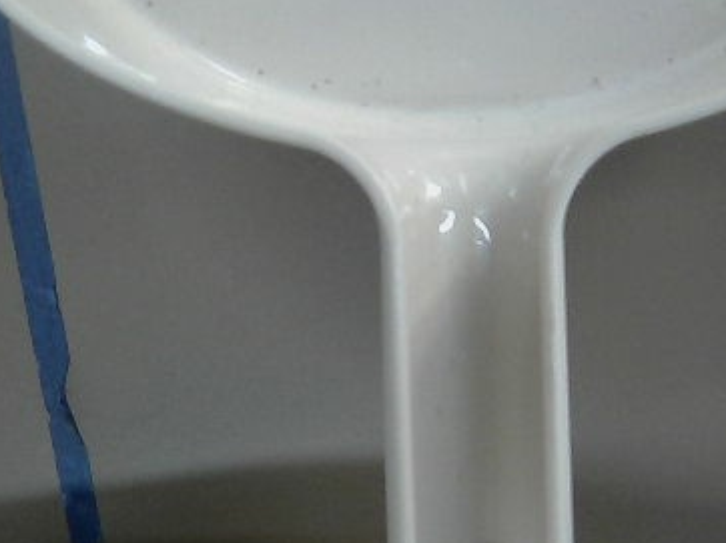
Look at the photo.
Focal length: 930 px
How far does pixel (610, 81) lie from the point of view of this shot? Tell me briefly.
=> Seen from the camera, pixel (610, 81) lies at a depth of 20.1 centimeters.
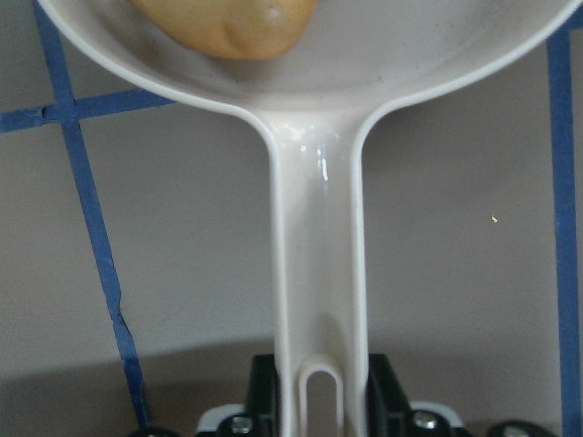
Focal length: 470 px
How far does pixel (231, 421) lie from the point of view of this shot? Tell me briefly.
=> Seen from the camera, pixel (231, 421) lies at a depth of 11.4 centimeters.
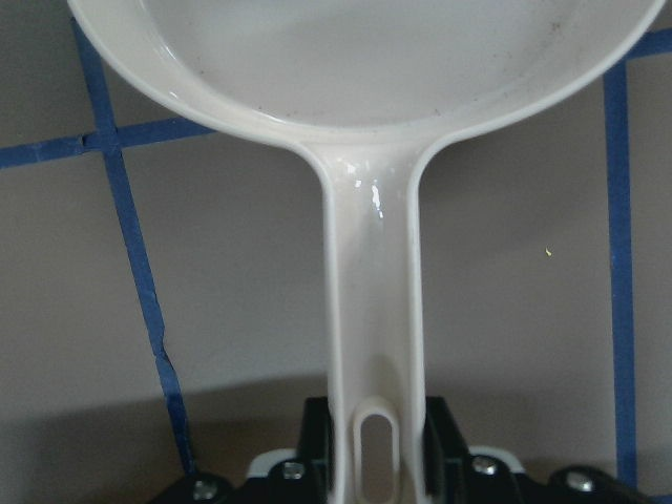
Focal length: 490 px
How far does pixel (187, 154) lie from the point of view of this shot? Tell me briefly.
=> Seen from the camera, pixel (187, 154) lies at a depth of 23.7 centimeters.
